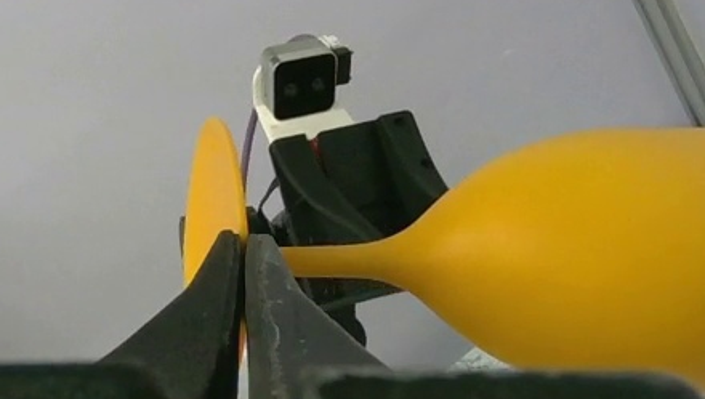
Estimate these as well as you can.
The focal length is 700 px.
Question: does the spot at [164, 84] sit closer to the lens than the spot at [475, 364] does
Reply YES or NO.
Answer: YES.

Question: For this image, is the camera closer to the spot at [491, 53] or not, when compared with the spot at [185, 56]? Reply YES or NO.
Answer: NO.

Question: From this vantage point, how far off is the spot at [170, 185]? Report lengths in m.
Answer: ~0.777 meters.

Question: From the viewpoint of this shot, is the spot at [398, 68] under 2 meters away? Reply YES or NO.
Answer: YES.

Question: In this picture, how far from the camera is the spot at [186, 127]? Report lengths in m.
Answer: ~0.765 meters.

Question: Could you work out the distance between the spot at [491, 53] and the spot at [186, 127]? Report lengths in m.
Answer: ~0.386 meters.

